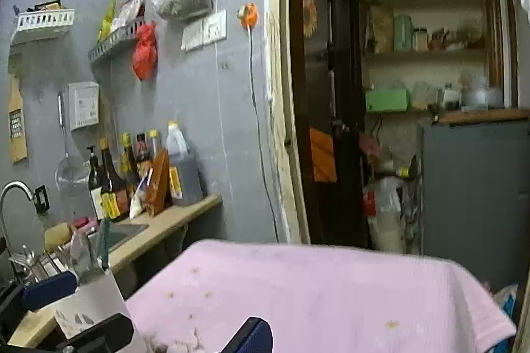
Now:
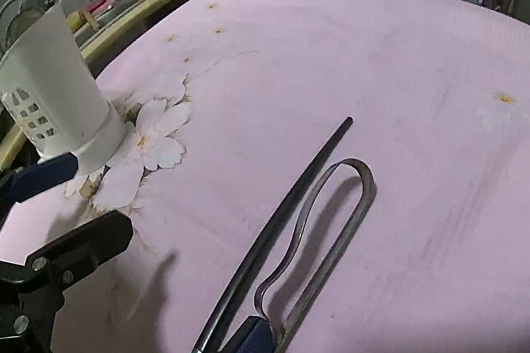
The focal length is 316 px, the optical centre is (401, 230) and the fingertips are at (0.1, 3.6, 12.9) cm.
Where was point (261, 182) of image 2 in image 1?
out of view
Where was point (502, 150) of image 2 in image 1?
out of view
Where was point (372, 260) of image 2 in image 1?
out of view
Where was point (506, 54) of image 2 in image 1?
[388, 292]
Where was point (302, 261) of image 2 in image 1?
out of view
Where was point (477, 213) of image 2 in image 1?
out of view
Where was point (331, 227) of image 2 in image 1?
out of view
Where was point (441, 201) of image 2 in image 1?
out of view
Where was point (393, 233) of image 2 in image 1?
out of view
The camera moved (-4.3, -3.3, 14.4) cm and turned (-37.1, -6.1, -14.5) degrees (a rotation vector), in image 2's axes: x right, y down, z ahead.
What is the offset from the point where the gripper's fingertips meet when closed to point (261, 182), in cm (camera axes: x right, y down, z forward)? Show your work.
In image 1: out of view, so can't triangulate
Depth by eye ≈ 15.0 cm
Right of the camera ≈ -7.2 cm
Down from the camera ≈ -2.5 cm
From the fingertips = (right, down, depth) - fingertips = (-7.2, -2.5, 15.0) - (0.1, 3.6, 12.9) = (-7.3, -6.1, 2.1) cm
Is that point where the fingertips would close? no
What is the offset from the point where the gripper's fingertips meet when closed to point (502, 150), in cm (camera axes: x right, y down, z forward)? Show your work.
In image 1: out of view, so can't triangulate
Depth by eye ≈ 17.0 cm
Right of the camera ≈ 5.7 cm
Down from the camera ≈ -4.6 cm
From the fingertips = (right, down, depth) - fingertips = (5.7, -4.6, 17.0) - (0.1, 3.6, 12.9) = (5.6, -8.2, 4.1) cm
Is that point where the fingertips would close? no
